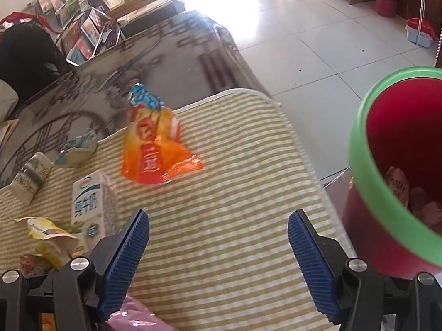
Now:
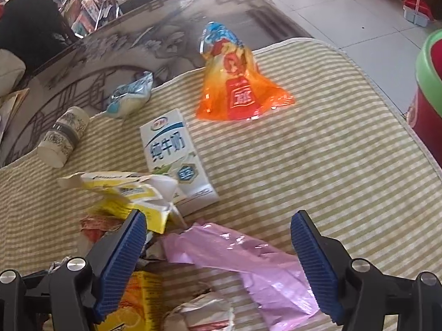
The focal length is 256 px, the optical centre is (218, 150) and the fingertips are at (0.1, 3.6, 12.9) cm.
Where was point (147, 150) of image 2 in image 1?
[73, 205]
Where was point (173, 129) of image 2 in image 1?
[93, 189]
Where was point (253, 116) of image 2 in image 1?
[164, 179]
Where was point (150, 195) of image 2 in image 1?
[53, 248]
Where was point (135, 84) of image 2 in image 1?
[81, 139]
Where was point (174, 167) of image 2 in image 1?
[86, 225]
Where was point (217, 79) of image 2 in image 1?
[133, 143]
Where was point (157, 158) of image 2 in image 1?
[78, 214]
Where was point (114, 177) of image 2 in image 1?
[38, 229]
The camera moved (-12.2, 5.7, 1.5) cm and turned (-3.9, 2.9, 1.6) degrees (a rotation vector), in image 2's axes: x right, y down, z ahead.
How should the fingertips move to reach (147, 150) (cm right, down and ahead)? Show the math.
Match in image 1: (73, 205)
Lens distortion: too large to triangulate
Depth ~ 26.2 cm
Right of the camera = (x - centre x) * depth / focal length = (147 - 218) * 26.2 / 256 = -7.3 cm
Down from the camera = (y - centre y) * depth / focal length = (150 - 150) * 26.2 / 256 = 0.0 cm
Offset = (right, down, depth) - fingertips = (-7.3, 0.0, 26.2) - (0.1, 3.6, 12.9) = (-7.4, -3.6, 13.3) cm
Between the fingers? no
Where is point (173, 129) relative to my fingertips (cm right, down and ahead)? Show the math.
Match in image 1: (93, 189)
Lens distortion: too large to triangulate
Depth ~ 26.8 cm
Right of the camera = (x - centre x) * depth / focal length = (173 - 218) * 26.8 / 256 = -4.7 cm
Down from the camera = (y - centre y) * depth / focal length = (129 - 150) * 26.8 / 256 = -2.2 cm
Offset = (right, down, depth) - fingertips = (-4.7, -2.2, 26.8) - (0.1, 3.6, 12.9) = (-4.8, -5.8, 13.9) cm
Between the fingers? no
